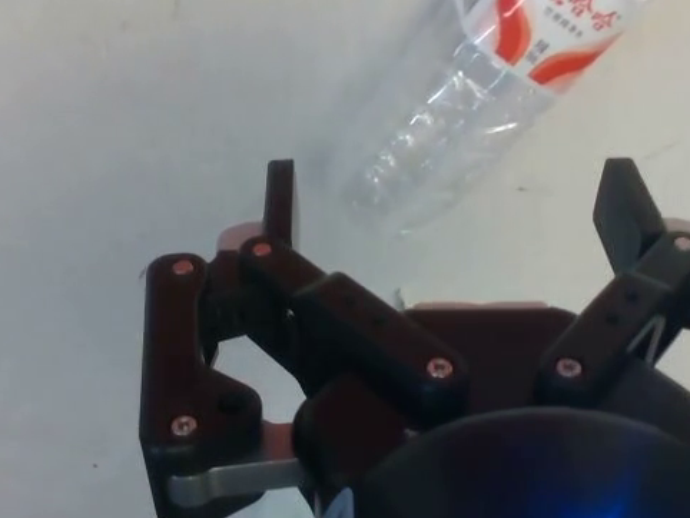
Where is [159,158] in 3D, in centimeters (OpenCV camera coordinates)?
(-9.9, -5.4, 46.8)

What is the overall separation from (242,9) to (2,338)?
27.9 centimetres

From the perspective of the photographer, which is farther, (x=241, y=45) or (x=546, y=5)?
(x=241, y=45)

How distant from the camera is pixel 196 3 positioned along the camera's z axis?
0.41 meters

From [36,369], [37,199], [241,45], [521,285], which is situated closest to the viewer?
[241,45]

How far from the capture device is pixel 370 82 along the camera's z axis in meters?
0.44

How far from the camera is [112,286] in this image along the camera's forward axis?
1.736 feet

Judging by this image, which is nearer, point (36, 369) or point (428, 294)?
point (428, 294)

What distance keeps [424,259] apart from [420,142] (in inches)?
3.35

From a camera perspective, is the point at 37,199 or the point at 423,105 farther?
the point at 37,199

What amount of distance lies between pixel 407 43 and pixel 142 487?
418 mm

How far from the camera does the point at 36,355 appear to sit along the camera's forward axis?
1.864 ft

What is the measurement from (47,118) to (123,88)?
0.04 metres

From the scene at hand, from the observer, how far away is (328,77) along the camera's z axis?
1.440ft

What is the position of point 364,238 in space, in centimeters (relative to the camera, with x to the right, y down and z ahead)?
(1.1, -1.2, 50.8)

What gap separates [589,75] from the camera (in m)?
0.44

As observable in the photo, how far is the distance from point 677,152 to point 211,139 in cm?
24.9

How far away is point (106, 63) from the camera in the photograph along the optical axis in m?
0.43

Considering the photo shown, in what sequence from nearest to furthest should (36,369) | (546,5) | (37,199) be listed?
(546,5) < (37,199) < (36,369)

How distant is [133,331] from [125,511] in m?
0.21

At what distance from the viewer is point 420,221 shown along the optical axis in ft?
1.64

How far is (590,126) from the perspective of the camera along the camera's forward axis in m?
0.46

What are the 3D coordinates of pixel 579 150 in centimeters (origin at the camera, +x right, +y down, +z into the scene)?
(12.5, -5.8, 47.2)
